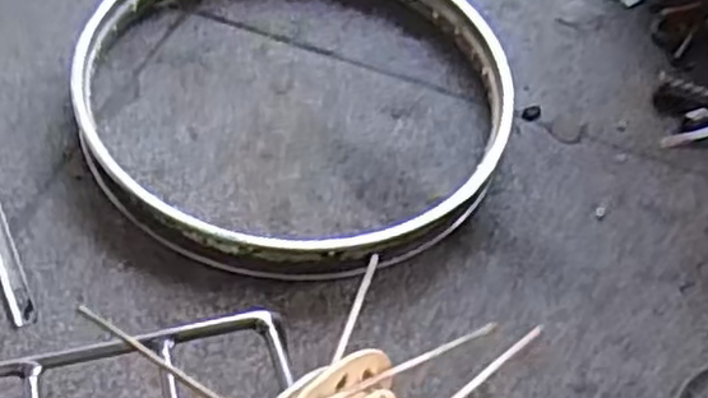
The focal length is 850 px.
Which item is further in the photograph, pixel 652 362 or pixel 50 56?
pixel 50 56

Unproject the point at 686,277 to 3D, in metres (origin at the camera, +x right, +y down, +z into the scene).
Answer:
(0.342, 0.082, 0.892)

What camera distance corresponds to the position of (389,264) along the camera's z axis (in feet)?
2.79

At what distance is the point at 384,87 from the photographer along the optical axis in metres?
1.02

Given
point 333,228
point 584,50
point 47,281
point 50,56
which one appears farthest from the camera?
point 584,50

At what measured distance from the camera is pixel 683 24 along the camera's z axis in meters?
1.10

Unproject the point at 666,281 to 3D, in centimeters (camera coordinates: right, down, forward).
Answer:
(31.9, 8.6, 88.6)

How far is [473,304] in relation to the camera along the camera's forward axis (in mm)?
836

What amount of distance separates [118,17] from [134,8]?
34 mm

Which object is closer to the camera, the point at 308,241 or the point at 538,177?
the point at 308,241

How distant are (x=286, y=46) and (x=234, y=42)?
6.3cm

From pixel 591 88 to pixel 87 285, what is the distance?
631 mm

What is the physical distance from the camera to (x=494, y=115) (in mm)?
955

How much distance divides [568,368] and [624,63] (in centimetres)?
45.4

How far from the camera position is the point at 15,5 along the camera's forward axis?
103.3 cm

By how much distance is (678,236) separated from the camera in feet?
3.02

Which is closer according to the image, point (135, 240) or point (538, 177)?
point (135, 240)

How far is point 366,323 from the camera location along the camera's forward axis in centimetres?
80.8

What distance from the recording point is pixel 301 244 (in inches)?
32.46

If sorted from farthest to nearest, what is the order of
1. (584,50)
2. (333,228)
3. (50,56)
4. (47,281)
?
(584,50) > (50,56) > (333,228) > (47,281)

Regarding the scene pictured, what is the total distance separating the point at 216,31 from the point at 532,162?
0.41 meters

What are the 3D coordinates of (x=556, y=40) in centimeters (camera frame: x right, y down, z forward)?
(25.5, -19.9, 111.3)

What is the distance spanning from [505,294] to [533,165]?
0.18 m
